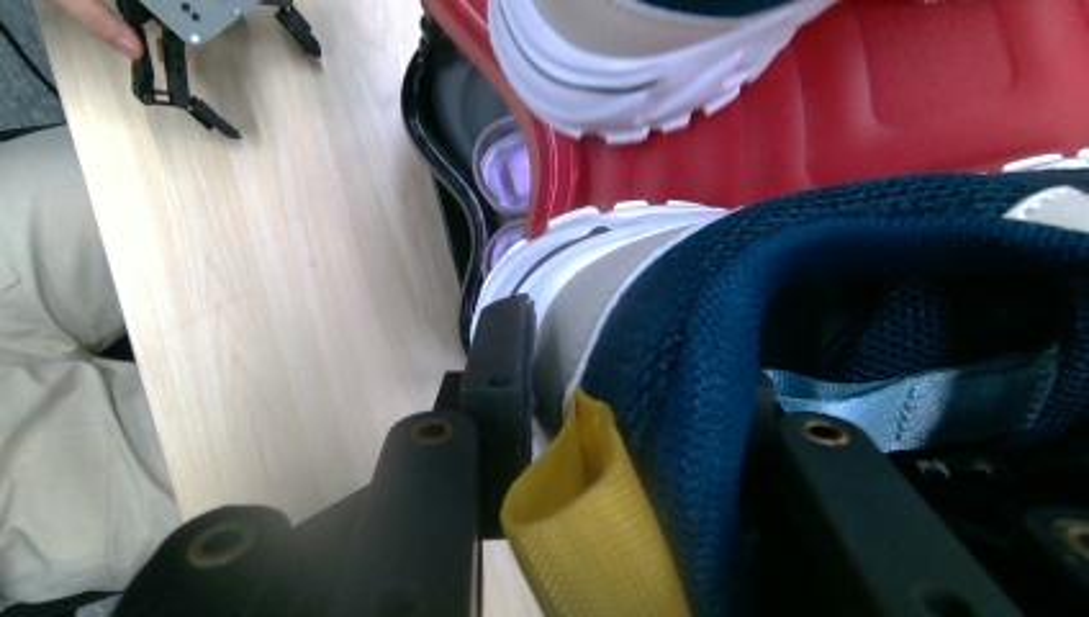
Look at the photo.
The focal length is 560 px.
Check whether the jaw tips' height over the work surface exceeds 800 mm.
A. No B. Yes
A
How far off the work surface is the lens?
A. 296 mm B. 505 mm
B
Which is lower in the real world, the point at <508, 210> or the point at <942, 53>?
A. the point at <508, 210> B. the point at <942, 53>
A
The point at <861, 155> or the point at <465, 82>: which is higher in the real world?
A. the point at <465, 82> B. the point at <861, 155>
B
